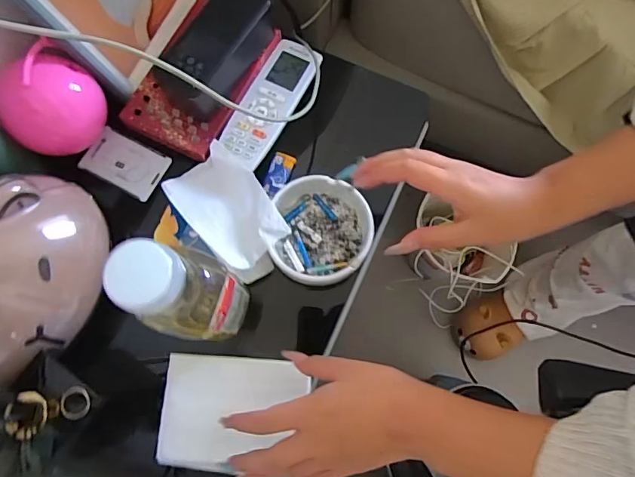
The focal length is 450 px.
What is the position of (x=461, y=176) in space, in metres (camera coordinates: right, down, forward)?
(0.107, -0.046, 0.332)

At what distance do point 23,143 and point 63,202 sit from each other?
71 millimetres

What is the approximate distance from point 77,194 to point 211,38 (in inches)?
7.60

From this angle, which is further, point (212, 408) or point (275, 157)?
point (275, 157)

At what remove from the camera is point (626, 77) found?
20.25 inches

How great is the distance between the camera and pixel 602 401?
249 mm

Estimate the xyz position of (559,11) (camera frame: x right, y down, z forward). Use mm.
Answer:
(271, -253, 500)

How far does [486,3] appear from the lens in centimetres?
52.5

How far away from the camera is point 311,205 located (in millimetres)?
454

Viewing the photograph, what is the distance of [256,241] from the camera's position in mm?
427

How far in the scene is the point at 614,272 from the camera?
575 millimetres

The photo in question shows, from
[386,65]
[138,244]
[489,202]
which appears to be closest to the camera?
[138,244]

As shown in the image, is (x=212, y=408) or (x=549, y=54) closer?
(x=212, y=408)

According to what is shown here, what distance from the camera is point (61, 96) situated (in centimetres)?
41.8

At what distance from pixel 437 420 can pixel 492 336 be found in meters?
0.619

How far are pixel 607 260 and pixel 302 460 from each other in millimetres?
483

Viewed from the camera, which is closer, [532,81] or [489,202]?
[489,202]

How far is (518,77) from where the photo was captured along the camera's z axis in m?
0.569

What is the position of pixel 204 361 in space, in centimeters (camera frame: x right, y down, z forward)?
(-10.2, 11.2, 40.7)

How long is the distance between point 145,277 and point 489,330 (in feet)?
2.417

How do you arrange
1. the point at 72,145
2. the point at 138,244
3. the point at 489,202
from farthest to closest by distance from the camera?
the point at 72,145, the point at 489,202, the point at 138,244

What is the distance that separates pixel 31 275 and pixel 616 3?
2.147ft

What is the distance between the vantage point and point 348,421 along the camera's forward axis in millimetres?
302
